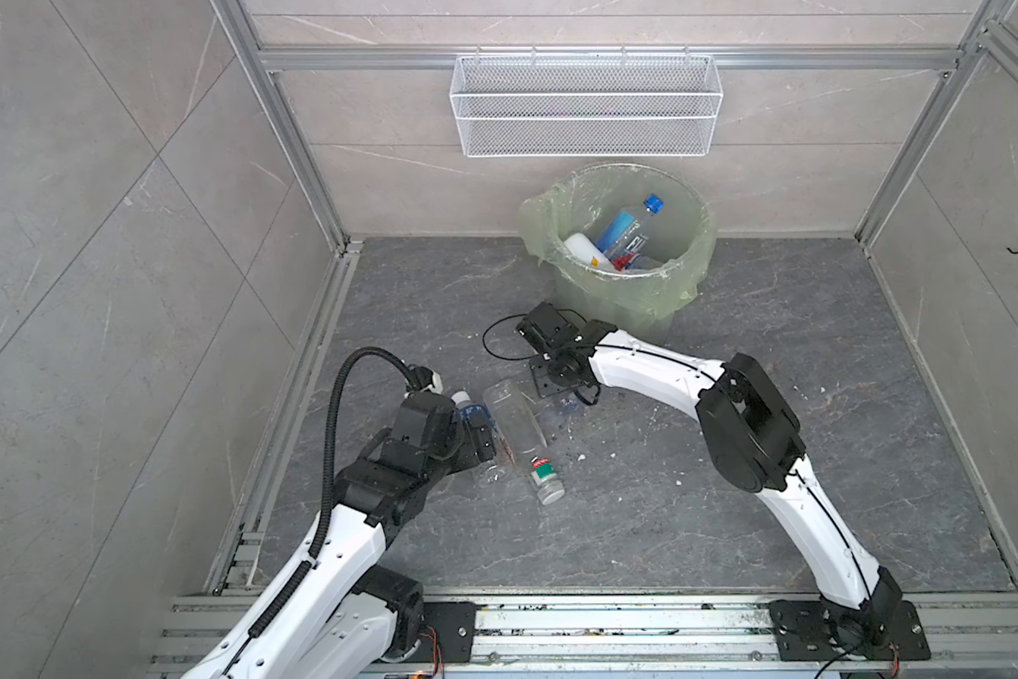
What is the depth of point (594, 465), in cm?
90.6
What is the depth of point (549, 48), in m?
0.92
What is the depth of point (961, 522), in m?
0.85
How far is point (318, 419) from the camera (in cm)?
96.4
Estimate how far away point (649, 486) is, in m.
0.89
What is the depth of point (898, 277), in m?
1.19
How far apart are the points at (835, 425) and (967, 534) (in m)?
0.23
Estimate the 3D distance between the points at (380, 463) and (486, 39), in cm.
68.0
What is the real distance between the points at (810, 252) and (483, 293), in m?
0.71
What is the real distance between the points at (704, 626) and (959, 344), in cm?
66.6
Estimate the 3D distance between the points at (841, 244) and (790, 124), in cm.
33.9
